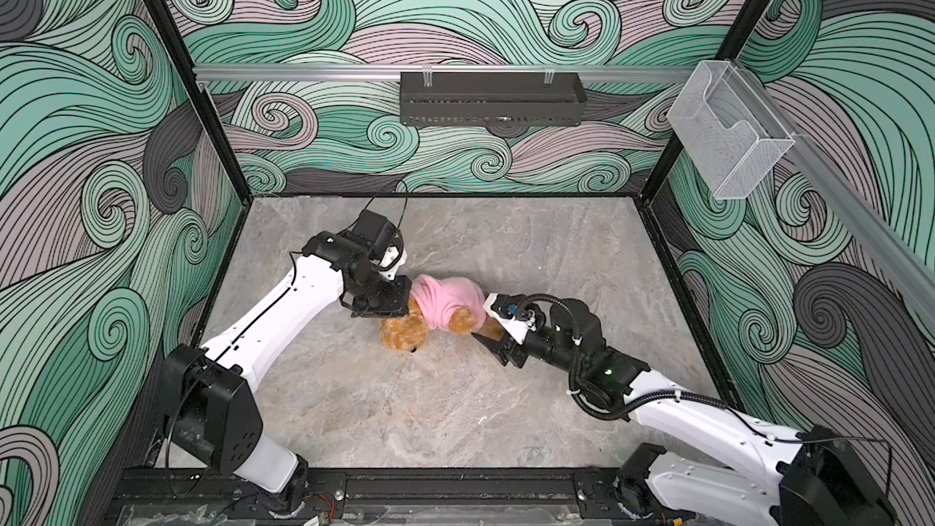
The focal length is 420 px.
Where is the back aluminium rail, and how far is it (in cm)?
(199, 72), 96.3 cm
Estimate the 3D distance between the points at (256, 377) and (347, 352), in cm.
48.4
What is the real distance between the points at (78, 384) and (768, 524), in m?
0.970
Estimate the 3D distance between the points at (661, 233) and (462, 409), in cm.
78.0
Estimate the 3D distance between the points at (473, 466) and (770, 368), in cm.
61.8
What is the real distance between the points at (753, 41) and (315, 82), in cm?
95.6
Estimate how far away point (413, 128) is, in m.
1.113
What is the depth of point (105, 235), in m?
0.743
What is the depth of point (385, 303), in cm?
71.2
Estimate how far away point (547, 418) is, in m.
0.839
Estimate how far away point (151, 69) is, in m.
0.862
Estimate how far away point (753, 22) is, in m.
0.868
